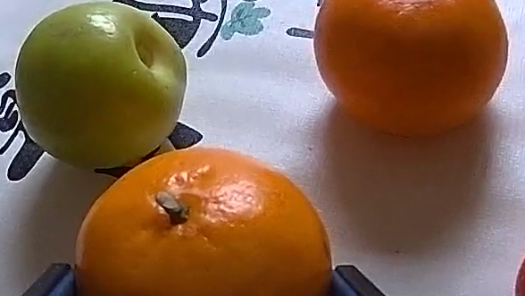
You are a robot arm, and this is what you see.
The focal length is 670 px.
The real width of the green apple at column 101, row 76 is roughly 5.2 centimetres.
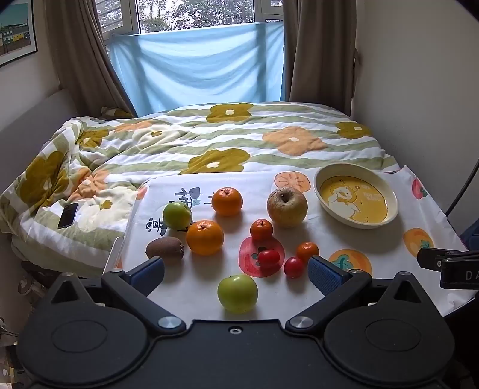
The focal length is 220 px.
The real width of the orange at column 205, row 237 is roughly 6.0 centimetres.
